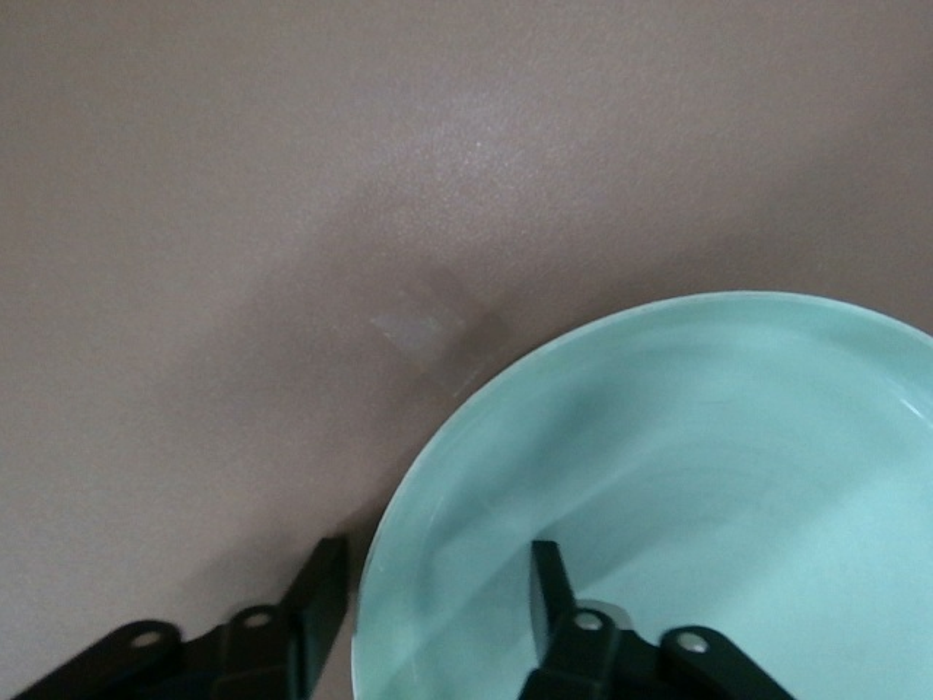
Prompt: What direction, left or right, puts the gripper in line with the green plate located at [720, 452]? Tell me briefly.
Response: right

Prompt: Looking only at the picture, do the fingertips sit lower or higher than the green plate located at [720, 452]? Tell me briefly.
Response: In the picture, the fingertips appear lower than the green plate located at [720, 452].

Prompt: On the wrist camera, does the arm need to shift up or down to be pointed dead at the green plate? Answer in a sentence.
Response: Shift up.

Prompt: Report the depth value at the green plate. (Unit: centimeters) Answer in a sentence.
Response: It's about 14.7 cm away.

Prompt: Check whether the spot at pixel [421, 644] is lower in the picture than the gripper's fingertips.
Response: Yes.

